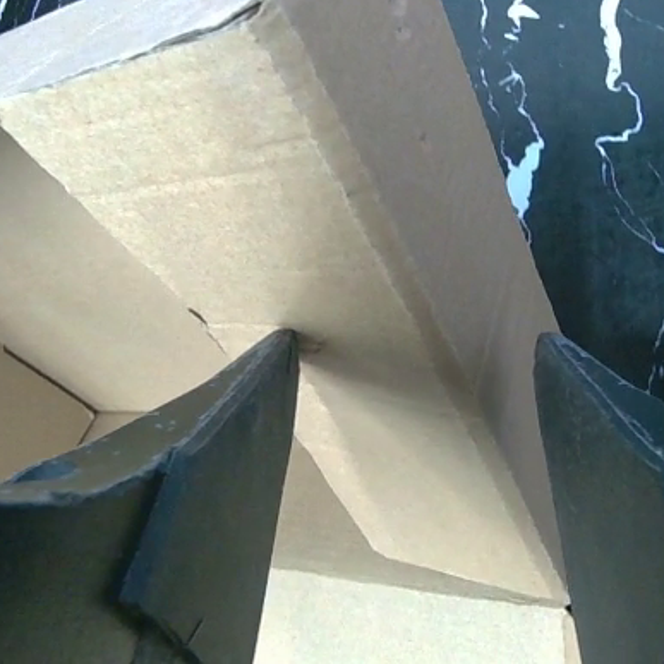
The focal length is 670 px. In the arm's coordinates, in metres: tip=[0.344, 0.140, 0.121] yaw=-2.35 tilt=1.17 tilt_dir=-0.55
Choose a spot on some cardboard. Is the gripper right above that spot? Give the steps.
Cardboard: pixel (234, 148)
Where the gripper would land: (414, 347)
Error right in the image ≈ -0.001 m
Error up in the image ≈ 0.027 m
Image right, in the arm's axes = (cos(yaw), sin(yaw)) = (cos(-2.35), sin(-2.35)) = (-0.703, -0.711)
Image up, in the arm's axes = (-sin(yaw), cos(yaw)) = (0.711, -0.703)
Move = error right * image right + error up * image up = -0.001 * (-0.703, -0.711) + 0.027 * (0.711, -0.703) = (0.020, -0.018) m
Target = tip + move = (0.344, 0.140) + (0.020, -0.018) = (0.364, 0.122) m
Distance to move = sqrt(0.020^2 + (-0.018)^2) = 0.027 m
Lined up (within 0.02 m)? 0.027 >= 0.02, so no
